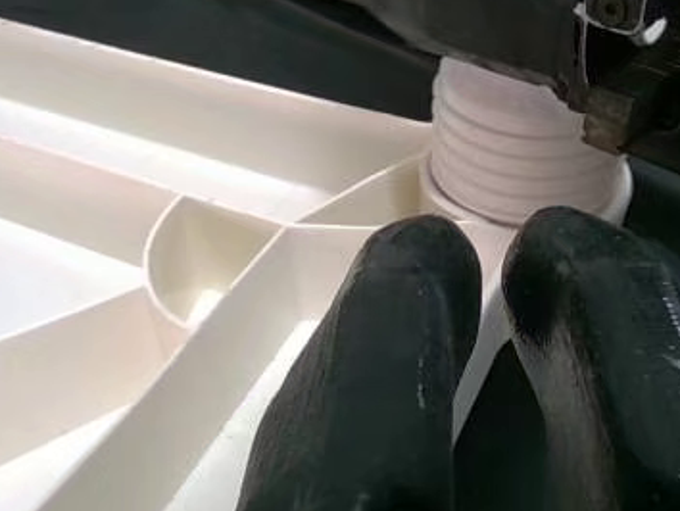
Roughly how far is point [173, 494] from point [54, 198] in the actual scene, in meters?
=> 0.11 m.
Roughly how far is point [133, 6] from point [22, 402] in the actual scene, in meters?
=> 0.21 m.
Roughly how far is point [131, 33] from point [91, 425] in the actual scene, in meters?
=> 0.19 m.
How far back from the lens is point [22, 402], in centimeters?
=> 17 cm.
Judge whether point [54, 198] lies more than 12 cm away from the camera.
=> Yes.
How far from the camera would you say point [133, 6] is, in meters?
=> 0.33 m.
